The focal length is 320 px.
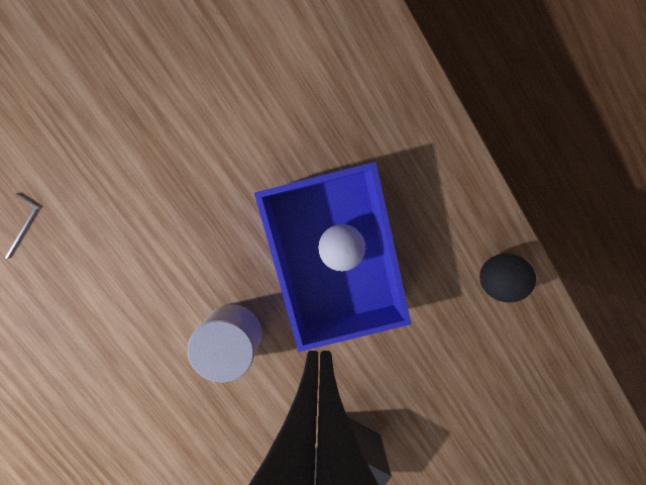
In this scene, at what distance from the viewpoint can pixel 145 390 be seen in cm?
31.1

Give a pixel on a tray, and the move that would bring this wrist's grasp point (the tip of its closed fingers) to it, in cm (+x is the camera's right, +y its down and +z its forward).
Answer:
[319,286], offset (-0.2, -0.5, 17.1)

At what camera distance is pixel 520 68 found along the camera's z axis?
0.494 meters

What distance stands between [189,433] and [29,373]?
0.162 m

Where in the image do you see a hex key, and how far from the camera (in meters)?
(25, 225), 0.282 meters

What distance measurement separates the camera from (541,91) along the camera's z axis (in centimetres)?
48.4

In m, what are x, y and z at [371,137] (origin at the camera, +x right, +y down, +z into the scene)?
(0.043, -0.092, 0.280)

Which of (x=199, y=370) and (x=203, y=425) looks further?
(x=203, y=425)

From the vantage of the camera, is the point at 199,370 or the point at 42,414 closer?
the point at 199,370

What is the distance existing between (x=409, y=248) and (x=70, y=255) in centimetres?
31.1

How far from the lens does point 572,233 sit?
61.5cm

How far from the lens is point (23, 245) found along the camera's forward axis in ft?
0.943

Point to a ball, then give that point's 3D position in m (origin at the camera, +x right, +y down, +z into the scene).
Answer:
(341, 248), at (0.015, 0.004, 0.251)

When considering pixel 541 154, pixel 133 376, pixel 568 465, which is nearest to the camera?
pixel 133 376

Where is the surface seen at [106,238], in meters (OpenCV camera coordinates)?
(-0.196, -0.003, 0.288)

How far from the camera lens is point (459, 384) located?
31.7cm

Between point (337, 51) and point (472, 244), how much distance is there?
209 millimetres

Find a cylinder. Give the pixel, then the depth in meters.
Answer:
[225, 344], 0.263 meters

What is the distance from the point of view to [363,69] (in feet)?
0.890

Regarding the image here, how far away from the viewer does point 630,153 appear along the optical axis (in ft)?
1.363

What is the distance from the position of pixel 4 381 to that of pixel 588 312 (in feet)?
4.646
